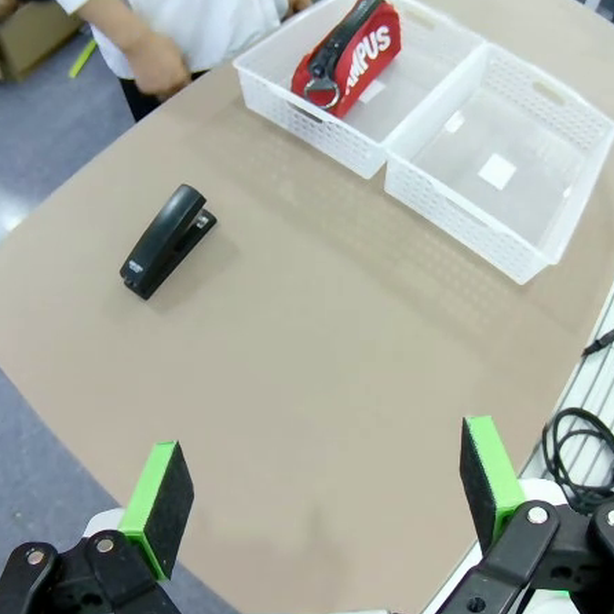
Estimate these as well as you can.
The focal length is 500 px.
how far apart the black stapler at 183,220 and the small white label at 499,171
15.5 inches

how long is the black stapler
4.5 inches

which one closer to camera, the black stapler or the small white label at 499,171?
the black stapler

